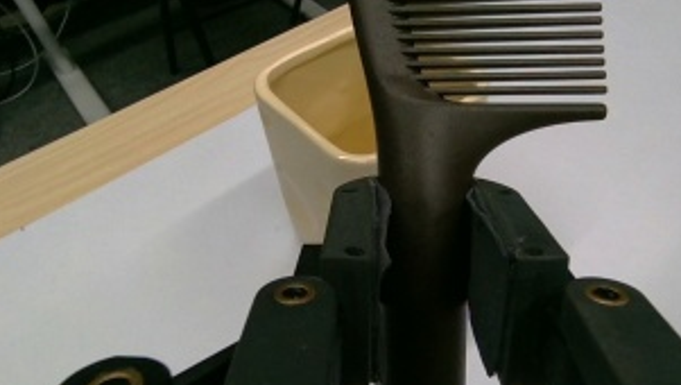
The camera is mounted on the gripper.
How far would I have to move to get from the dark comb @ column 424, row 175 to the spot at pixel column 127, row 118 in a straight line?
Around 38.5 cm.
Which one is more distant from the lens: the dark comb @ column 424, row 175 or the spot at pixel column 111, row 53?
Looks like the spot at pixel column 111, row 53.
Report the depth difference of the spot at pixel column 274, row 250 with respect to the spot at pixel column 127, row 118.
Just about -13.2 cm.
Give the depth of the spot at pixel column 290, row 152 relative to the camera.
The camera is 22.1 cm from the spot at pixel column 290, row 152.
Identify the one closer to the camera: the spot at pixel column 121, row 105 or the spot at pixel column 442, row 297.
Should be the spot at pixel column 442, row 297.
